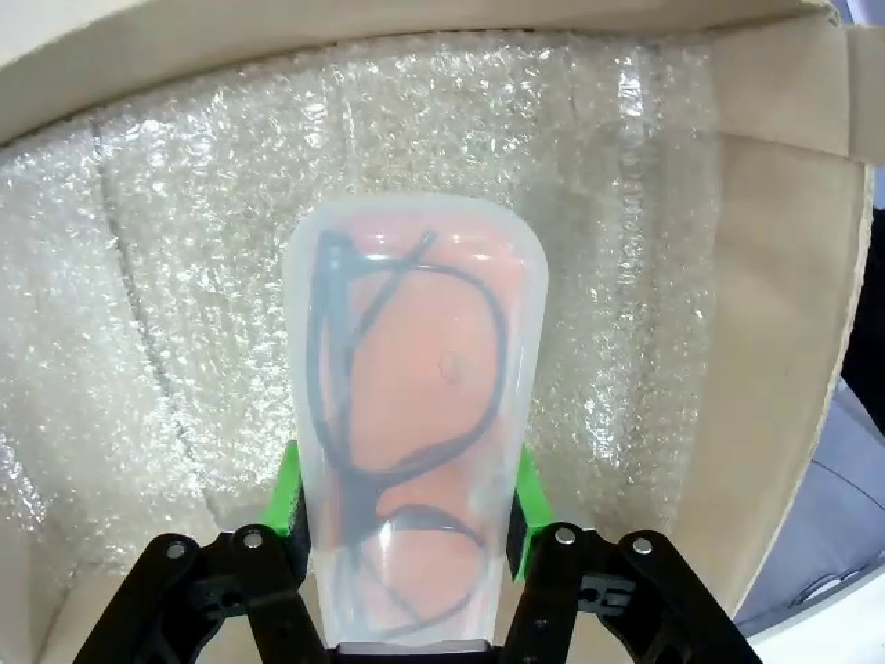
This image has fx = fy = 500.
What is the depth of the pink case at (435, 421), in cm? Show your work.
Actual size ~ 5.4 cm
Opposite edges: (299, 421), (526, 421)
Apparent size = 526 - 299 = 227 px
Distance from the camera = focal length * actual size / apparent size = 500 * 5.4 / 227 = 11.9 cm
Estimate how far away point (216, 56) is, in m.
0.124
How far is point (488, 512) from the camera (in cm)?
12.0
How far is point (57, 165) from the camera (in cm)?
14.1
